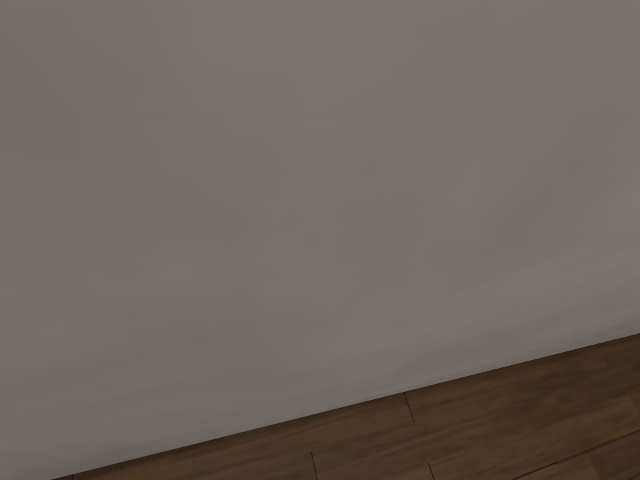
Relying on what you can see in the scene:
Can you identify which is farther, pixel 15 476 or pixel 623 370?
pixel 623 370

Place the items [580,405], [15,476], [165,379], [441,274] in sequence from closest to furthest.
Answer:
[441,274] < [165,379] < [15,476] < [580,405]

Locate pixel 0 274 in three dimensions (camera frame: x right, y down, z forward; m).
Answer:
(-0.183, 0.020, 0.197)

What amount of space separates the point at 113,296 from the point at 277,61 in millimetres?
205

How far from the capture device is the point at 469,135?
0.643 feet

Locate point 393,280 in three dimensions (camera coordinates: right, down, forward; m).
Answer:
(0.075, 0.041, 0.351)

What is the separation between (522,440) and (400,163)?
5.266 feet

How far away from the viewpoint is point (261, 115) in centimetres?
15.2

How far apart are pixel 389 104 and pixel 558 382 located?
1860 mm

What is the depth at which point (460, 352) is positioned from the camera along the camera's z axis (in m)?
0.863

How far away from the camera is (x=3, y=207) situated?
0.521 ft

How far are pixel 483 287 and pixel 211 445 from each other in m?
1.049

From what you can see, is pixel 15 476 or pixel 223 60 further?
pixel 15 476

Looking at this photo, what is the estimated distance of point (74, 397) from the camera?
414 millimetres

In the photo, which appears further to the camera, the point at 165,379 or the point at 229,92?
the point at 165,379

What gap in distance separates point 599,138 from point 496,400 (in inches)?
59.02

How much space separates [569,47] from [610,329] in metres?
1.559

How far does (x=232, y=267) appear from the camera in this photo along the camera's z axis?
253mm

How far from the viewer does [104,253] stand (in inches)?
8.03

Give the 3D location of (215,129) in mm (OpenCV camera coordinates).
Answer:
(-46, -49, 152)

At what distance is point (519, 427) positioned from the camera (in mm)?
1379

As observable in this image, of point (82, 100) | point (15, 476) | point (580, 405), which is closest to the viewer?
point (82, 100)

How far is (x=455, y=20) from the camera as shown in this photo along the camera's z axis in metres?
0.137
